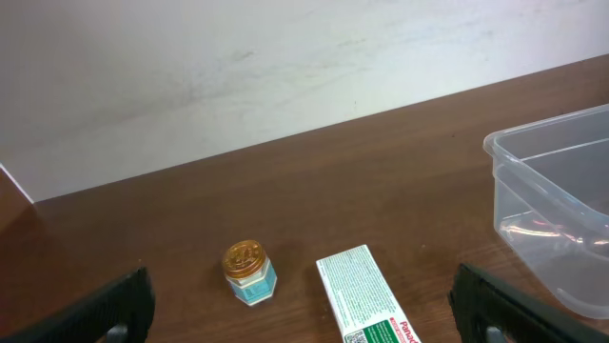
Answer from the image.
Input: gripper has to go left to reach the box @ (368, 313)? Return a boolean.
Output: False
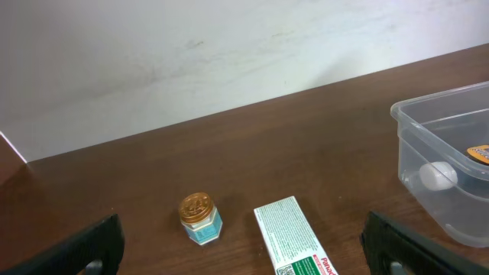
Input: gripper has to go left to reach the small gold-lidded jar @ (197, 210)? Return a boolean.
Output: True
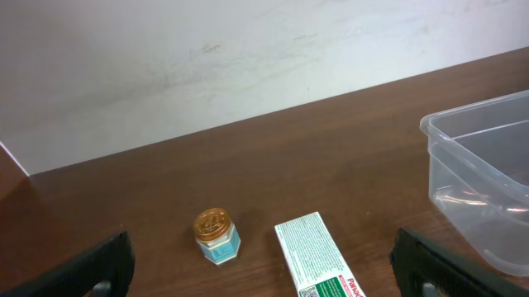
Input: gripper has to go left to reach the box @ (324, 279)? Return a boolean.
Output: False
